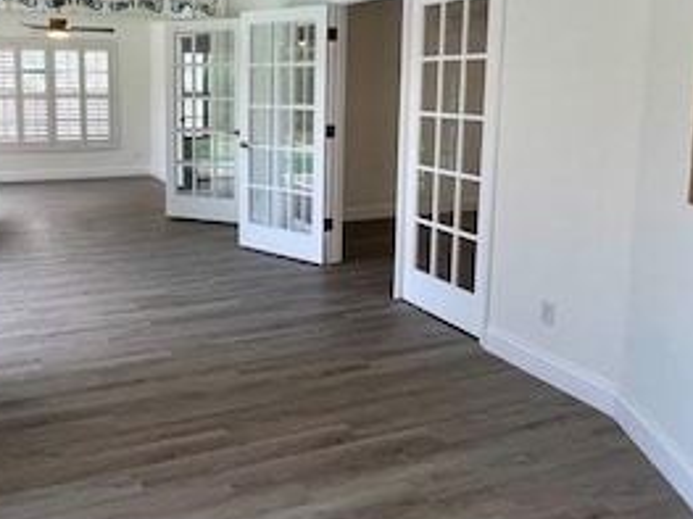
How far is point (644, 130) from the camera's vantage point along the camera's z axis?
2.96 meters

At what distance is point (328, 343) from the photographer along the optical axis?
13.0 feet

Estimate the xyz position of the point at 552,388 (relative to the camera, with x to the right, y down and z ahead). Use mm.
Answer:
(933, 572, 3570)

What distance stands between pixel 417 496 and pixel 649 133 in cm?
166

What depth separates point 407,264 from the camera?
4.72 meters

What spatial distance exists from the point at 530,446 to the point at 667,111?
4.59 ft

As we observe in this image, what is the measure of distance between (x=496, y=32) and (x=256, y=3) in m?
3.50

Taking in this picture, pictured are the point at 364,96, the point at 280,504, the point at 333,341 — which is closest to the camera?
the point at 280,504

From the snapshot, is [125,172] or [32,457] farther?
[125,172]

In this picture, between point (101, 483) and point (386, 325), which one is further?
point (386, 325)

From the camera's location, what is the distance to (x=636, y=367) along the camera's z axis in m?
3.13

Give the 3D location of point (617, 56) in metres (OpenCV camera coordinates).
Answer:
(1.12, -0.88, 3.05)

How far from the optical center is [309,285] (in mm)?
4998

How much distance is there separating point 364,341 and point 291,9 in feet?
9.16

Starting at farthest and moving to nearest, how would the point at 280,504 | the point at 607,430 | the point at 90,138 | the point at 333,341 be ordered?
the point at 90,138 > the point at 333,341 > the point at 607,430 > the point at 280,504

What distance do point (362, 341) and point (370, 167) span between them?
334 centimetres

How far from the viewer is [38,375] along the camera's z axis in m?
3.33

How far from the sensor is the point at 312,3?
5.40 m

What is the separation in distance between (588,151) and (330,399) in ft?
5.29

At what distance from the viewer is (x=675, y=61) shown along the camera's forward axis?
2670mm

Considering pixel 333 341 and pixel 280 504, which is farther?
pixel 333 341

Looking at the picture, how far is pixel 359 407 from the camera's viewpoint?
3.26 m

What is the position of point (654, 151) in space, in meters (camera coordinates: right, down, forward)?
(1.18, -0.45, 2.88)
